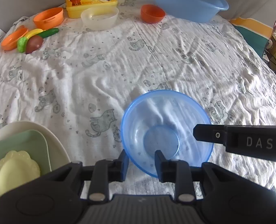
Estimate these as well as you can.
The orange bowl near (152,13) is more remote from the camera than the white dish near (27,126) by 18.5 cm.
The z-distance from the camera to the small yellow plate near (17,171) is 14.4 cm.
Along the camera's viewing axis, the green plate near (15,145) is 16.1 cm out.
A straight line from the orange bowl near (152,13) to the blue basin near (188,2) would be 10.7 cm long.
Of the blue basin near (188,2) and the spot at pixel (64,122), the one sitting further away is the blue basin near (188,2).
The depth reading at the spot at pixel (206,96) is 24.4 cm.
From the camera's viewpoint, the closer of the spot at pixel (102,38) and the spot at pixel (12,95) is the spot at pixel (12,95).
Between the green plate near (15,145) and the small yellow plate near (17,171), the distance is 3.9 cm.
